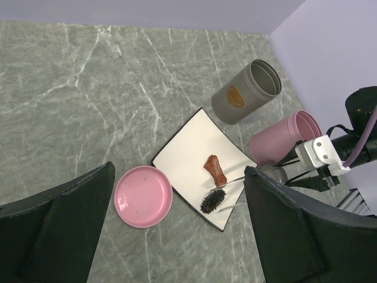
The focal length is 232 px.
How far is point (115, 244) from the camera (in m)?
0.399
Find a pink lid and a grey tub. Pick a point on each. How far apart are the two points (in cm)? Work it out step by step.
Pink lid: at (142, 196), depth ≈ 44.4 cm
Grey tub: at (247, 91), depth ≈ 53.6 cm
Offset across the image ≈ 31.8 cm
Depth offset = 53.6 - 44.4 = 9.2 cm
Total distance = √(offset across the image² + depth offset²) = √(31.8² + 9.2²) = 33.1 cm
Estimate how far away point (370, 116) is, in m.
0.324
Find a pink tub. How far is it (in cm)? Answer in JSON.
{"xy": [286, 138], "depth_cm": 55.8}
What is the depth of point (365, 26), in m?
0.737
